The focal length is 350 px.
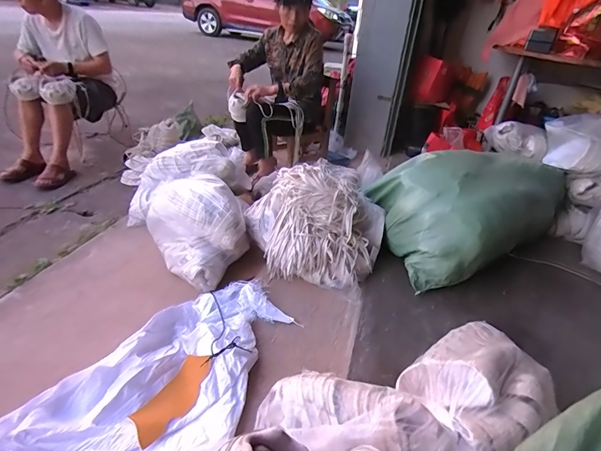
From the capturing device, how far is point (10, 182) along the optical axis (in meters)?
2.006

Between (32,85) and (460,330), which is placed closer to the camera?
(460,330)

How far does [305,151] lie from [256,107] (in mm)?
635

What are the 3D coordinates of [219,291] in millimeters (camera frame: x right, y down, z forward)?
(-285, 232, 1260)

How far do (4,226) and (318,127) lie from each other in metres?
1.735

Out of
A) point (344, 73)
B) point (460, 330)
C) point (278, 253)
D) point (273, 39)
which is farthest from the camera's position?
point (344, 73)

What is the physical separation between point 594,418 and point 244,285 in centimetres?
97.1

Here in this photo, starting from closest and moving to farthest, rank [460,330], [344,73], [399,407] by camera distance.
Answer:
[399,407]
[460,330]
[344,73]

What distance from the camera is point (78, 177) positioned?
7.090ft

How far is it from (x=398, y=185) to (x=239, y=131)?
3.533ft

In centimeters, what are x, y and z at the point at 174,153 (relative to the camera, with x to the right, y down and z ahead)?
(-59.5, -33.9, 169.5)

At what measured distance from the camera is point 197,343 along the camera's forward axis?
103.9 centimetres

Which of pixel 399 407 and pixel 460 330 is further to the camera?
pixel 460 330

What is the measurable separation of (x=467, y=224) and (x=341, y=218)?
1.455ft

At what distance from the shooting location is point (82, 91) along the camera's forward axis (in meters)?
2.207

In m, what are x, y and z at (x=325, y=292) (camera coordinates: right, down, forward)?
(0.094, 0.248, 1.303)

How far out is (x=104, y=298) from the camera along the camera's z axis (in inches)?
50.19

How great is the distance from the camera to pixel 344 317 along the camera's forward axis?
1199mm

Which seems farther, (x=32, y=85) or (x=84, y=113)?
(x=84, y=113)

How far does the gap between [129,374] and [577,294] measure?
1619mm

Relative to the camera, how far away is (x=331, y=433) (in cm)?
72.9

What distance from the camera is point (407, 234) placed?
1.340m

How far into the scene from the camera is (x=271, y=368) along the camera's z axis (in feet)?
3.324
